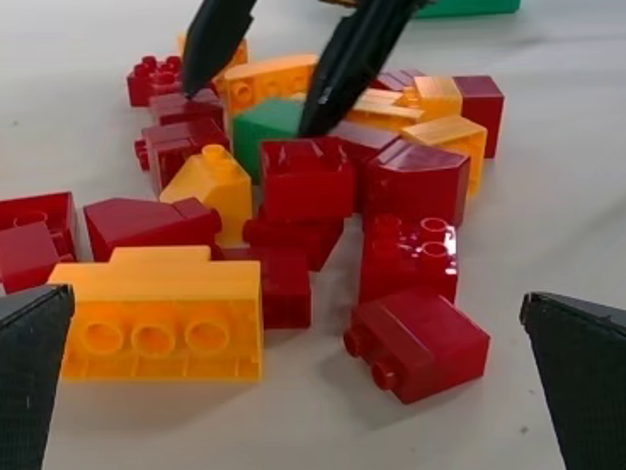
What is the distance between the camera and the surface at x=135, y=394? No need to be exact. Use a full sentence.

Seen from the camera, the surface at x=135, y=394 lies at a depth of 17 cm.

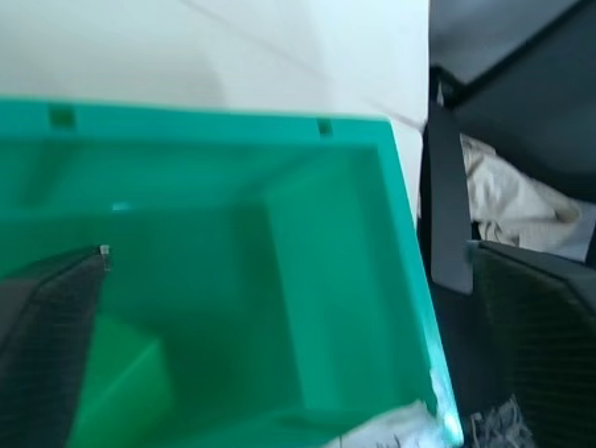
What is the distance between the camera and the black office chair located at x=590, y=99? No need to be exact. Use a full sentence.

Seen from the camera, the black office chair located at x=590, y=99 lies at a depth of 84 cm.

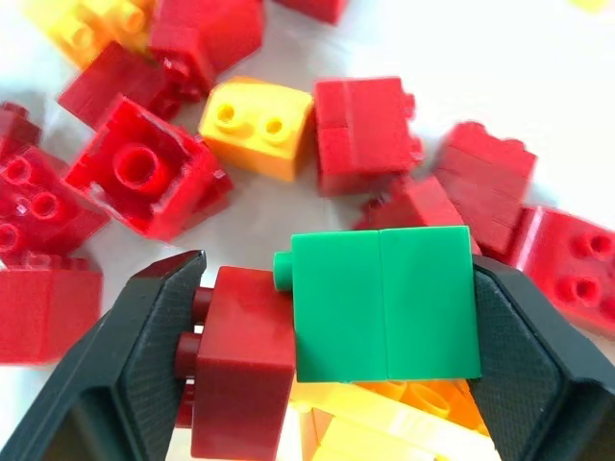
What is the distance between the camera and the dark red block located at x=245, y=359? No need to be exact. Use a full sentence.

Seen from the camera, the dark red block located at x=245, y=359 lies at a depth of 7 cm.

